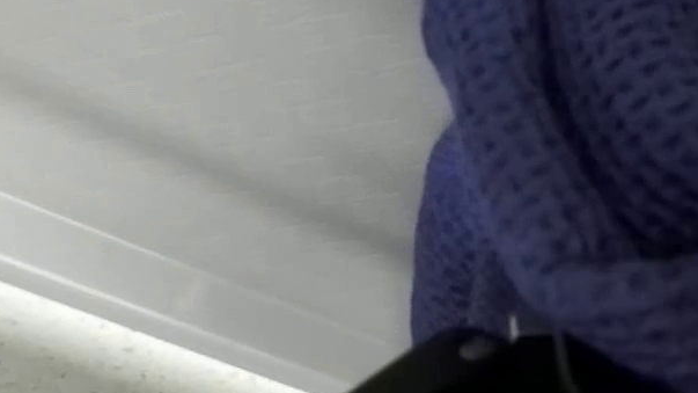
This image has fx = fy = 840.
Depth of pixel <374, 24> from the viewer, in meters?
The depth is 0.199 meters.
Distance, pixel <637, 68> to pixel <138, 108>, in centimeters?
Roughly 15.1 centimeters in a straight line.
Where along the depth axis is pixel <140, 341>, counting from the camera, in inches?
The depth is 12.3 inches.
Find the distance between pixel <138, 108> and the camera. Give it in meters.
About 0.231 meters.
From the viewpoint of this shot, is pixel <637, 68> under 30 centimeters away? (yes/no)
yes
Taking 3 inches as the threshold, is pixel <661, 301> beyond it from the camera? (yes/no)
yes
